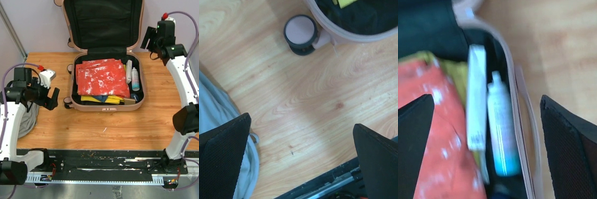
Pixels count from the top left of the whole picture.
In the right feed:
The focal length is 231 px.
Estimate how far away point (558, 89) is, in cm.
43.4
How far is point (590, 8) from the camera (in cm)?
44.9
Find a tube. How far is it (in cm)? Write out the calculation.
Position in the image: (476, 97)
Endpoints: (476, 45), (476, 150)
Span in the image = 150 - 45 = 105 px
True span ≈ 17.2 cm
Distance from the camera = focal length * true span / span in the image = 231 * 17.2 / 105 = 37.8 cm
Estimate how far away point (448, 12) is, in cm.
37.1
